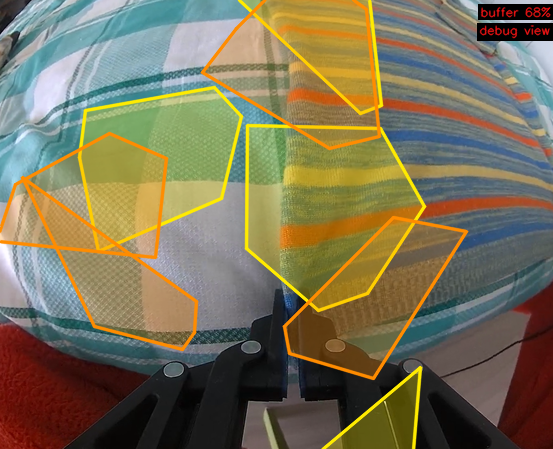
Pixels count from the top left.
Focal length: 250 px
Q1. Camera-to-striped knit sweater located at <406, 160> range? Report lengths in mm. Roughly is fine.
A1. 133 mm.

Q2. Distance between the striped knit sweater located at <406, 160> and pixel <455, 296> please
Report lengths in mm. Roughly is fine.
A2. 88 mm.

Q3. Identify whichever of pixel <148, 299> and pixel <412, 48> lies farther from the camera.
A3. Pixel <412, 48>.

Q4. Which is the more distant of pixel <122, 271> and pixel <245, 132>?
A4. Pixel <245, 132>.

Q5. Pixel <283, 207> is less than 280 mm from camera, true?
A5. Yes.

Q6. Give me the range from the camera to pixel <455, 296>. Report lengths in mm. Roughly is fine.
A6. 117 mm.

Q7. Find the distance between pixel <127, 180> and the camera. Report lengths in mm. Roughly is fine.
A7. 114 mm.

